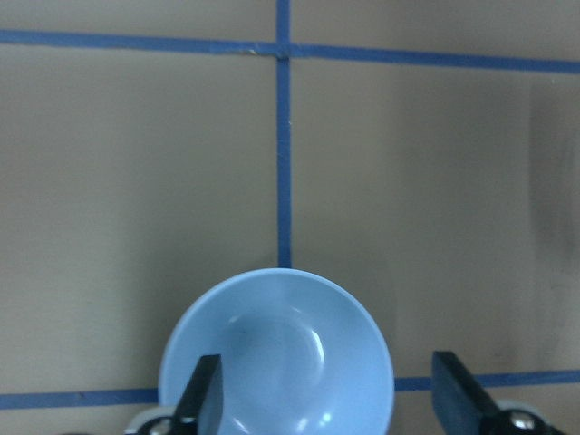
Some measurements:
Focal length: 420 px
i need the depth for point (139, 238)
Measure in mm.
316
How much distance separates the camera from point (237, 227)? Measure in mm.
325
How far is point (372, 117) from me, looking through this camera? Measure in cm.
33.8
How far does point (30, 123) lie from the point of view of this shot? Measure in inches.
12.2
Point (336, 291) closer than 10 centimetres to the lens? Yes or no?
no
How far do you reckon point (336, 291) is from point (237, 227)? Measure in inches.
3.6
